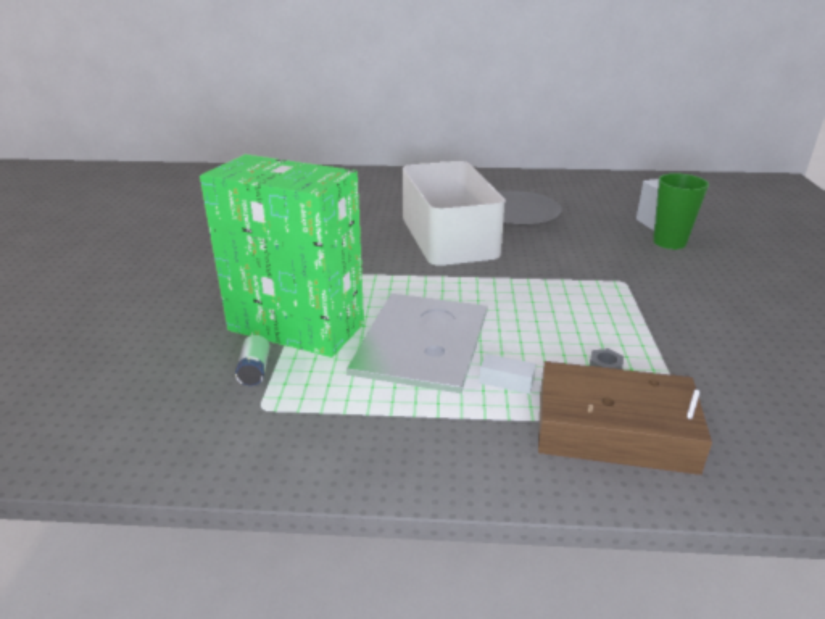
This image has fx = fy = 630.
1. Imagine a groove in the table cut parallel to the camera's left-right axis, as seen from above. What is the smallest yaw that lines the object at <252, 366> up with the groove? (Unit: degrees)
86
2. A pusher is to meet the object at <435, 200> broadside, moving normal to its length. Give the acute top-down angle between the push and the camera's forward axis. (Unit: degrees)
76
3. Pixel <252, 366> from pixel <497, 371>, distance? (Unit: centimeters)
28.8
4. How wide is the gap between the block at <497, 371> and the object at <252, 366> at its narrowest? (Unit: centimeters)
25.7
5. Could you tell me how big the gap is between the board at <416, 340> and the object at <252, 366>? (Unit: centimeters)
9.7
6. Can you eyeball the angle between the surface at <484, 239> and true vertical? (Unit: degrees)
0
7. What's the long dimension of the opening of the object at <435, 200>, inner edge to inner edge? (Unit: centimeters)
21.3
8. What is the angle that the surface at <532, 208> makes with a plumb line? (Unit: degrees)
89
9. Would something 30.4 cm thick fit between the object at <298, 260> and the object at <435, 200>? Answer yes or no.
No
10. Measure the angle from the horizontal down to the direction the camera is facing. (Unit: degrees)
31
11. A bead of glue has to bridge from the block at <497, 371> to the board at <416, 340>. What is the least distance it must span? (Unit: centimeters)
1.7
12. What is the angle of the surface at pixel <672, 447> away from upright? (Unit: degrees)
0
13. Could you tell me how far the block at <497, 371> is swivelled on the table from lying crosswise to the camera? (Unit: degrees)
20
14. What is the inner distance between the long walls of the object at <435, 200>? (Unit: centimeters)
12.1
